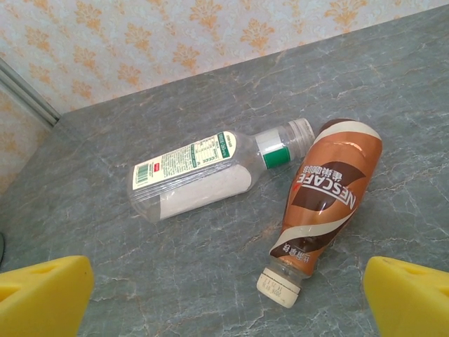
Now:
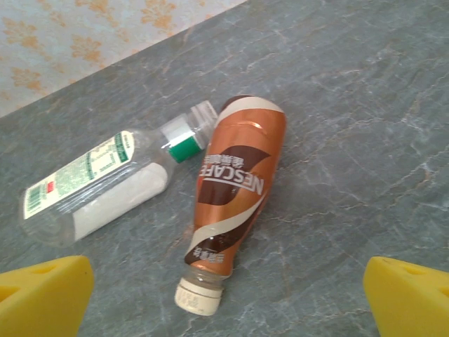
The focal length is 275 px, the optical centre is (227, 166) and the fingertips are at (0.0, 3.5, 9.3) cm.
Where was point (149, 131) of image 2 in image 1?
[247, 136]
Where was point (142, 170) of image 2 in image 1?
[238, 169]
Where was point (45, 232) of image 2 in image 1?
[142, 204]
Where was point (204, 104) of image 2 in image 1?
[302, 120]
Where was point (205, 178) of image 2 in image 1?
[304, 185]
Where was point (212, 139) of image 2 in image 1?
[310, 152]
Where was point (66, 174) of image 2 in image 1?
[172, 159]
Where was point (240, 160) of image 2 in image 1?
[339, 175]
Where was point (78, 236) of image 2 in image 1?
[163, 215]
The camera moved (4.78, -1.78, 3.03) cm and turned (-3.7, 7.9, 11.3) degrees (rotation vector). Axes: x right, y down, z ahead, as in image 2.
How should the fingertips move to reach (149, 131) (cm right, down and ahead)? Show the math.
Same point in image 1: (247, 136)
Lens distortion: small
Corrected for the turn = (247, 136) rotated by (3.7, -7.9, -11.3) degrees = (201, 118)
Parallax in x = 201 - 149 = 52 px
Pixels from centre = 201 - 227 = -26 px
Depth = (focal length * move right - pixels from centre * move ahead) / parallax = (275 * 4.78 - (-26) * 3.03) / 52 = (1314.5 - (-78.78)) / 52 = 1393.28 / 52 = 26.8 cm
Right of the camera = (x - centre x) * depth / focal length = (149 - 227) * 26.8 / 275 = -7.6 cm
Down from the camera = (y - centre y) * depth / focal length = (131 - 166) * 26.8 / 275 = -3.4 cm
From the fingertips = (right, down, depth) - fingertips = (-7.6, -3.4, 26.8) - (0.0, 3.5, 9.3) = (-7.6, -6.9, 17.5) cm
Between the fingers? no
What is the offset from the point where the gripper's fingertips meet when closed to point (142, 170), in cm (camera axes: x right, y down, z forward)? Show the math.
Same point in image 1: (238, 169)
Lens distortion: small
Corrected for the turn = (238, 169) rotated by (3.7, -7.9, -11.3) degrees = (199, 153)
Parallax in x = 199 - 142 = 57 px
Pixels from centre = 199 - 227 = -28 px
Depth = (focal length * move right - pixels from centre * move ahead) / parallax = (275 * 4.78 - (-28) * 3.03) / 57 = (1314.5 - (-84.84)) / 57 = 1399.34 / 57 = 24.5 cm
Right of the camera = (x - centre x) * depth / focal length = (142 - 227) * 24.5 / 275 = -7.6 cm
Down from the camera = (y - centre y) * depth / focal length = (170 - 166) * 24.5 / 275 = 0.4 cm
From the fingertips = (right, down, depth) - fingertips = (-7.6, 0.4, 24.5) - (0.0, 3.5, 9.3) = (-7.6, -3.1, 15.2) cm
Between the fingers? no
